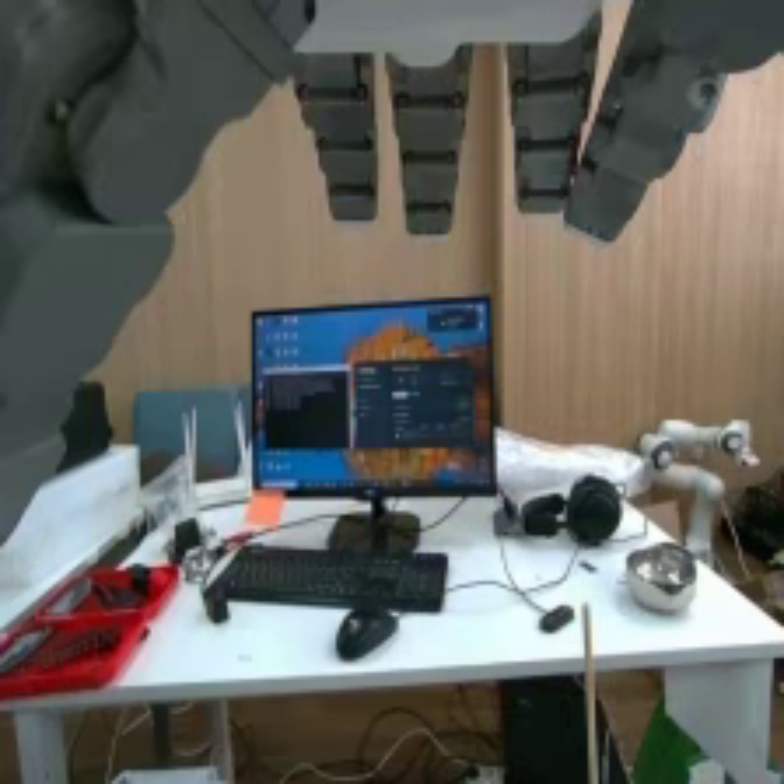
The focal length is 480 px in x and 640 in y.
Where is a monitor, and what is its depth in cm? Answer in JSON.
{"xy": [372, 404], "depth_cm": 105.9}
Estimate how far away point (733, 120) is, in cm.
259.4
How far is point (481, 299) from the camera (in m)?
1.041
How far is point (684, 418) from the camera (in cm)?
270.5
